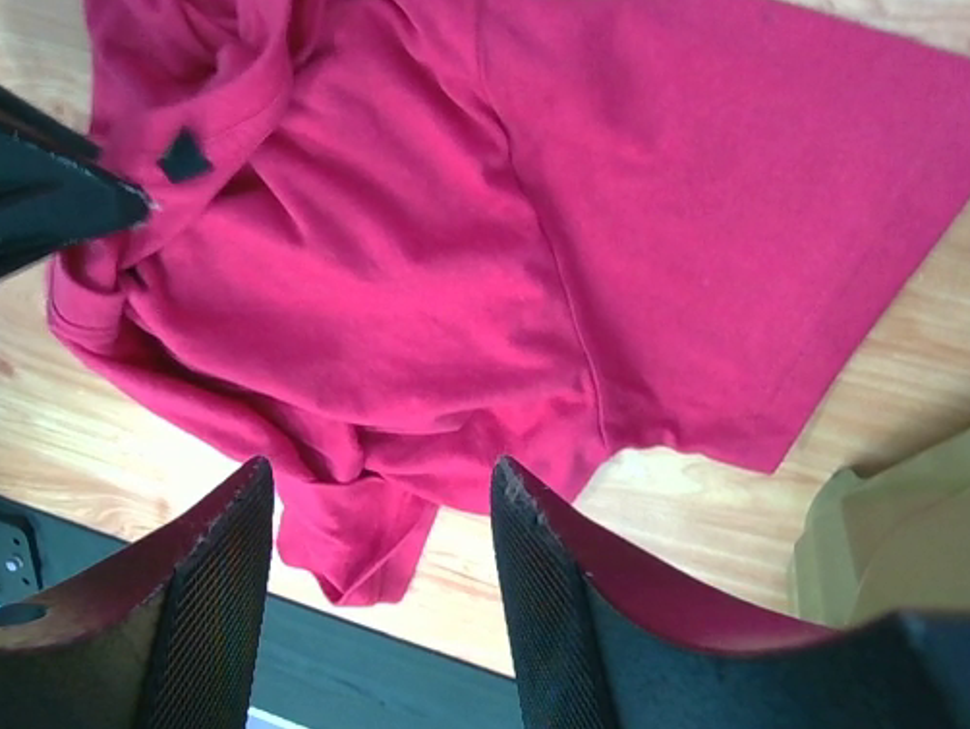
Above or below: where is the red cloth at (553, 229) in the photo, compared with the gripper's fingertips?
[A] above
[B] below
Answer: [A] above
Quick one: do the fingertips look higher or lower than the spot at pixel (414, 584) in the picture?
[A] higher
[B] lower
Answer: [A] higher
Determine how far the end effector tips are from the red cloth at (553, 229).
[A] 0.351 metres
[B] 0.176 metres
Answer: [B] 0.176 metres
